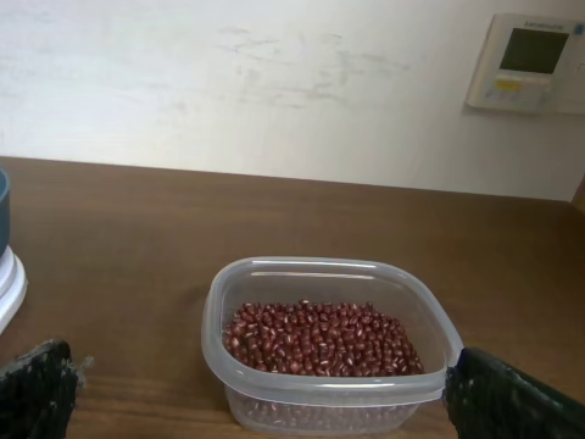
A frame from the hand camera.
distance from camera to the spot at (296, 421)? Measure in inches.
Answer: 9.6
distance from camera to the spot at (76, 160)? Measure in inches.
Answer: 23.0
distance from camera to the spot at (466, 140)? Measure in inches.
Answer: 24.9
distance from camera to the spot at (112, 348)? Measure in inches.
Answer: 11.7
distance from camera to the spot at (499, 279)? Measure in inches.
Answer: 18.0
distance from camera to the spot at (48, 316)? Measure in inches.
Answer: 12.3
